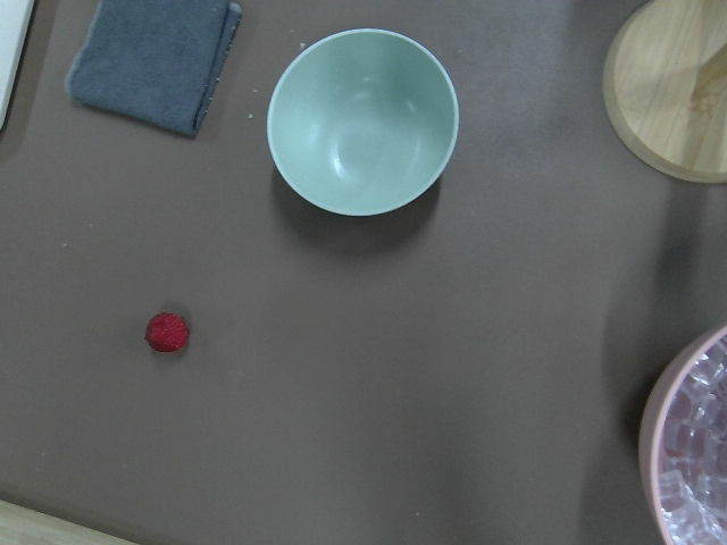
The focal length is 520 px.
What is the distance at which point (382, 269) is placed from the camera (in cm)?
40.8

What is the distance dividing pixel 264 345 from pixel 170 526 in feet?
0.520

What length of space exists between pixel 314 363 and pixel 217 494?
0.416ft

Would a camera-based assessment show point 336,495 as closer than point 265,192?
Yes

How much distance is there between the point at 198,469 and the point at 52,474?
126mm

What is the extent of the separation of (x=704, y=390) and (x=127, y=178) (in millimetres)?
455

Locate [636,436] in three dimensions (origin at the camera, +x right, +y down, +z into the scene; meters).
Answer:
(0.194, 0.118, 0.372)

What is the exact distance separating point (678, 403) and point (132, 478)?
408 mm

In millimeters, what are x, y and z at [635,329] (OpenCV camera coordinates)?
(197, 43, 380)

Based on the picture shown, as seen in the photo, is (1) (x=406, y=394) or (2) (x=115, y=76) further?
(2) (x=115, y=76)

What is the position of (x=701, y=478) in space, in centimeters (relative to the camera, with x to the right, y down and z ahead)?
(21.1, 13.0, 32.6)

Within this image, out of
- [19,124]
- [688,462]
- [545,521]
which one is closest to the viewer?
[688,462]

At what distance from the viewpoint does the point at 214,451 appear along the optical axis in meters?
0.412

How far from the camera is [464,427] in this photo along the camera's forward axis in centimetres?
39.0

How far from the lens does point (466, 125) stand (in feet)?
1.346

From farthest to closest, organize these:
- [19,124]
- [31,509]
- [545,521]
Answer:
1. [19,124]
2. [31,509]
3. [545,521]

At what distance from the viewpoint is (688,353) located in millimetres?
293

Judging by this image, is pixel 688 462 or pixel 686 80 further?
pixel 686 80

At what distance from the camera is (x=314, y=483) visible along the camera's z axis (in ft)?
1.312

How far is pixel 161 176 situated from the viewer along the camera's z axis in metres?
0.439

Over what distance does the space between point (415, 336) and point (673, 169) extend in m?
0.226

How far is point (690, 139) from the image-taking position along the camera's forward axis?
0.380 metres

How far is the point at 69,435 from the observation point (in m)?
0.428
